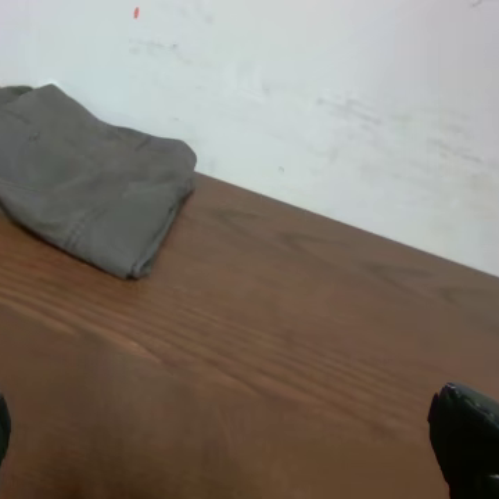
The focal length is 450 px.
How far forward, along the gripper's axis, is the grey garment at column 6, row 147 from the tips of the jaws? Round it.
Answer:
35cm
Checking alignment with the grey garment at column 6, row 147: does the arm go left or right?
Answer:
left
